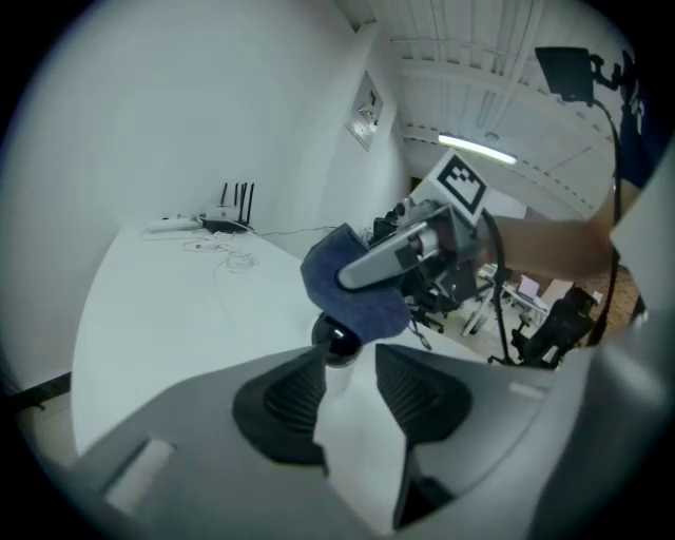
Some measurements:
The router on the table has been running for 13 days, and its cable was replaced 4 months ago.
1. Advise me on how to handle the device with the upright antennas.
Lift it by its body, not the antennas.
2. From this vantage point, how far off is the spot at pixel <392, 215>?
About 1.82 metres
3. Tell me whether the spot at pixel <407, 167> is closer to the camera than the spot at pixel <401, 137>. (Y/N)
N
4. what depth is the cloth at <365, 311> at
About 0.15 metres
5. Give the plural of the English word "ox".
Oxen
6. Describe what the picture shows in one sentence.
A fisheye view over a gripper's jaws shows a white table where a second gripper device, near a person's arm, holds a dark-blue cloth against a shiny dark round object, with a router and cables further back.
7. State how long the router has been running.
13 days
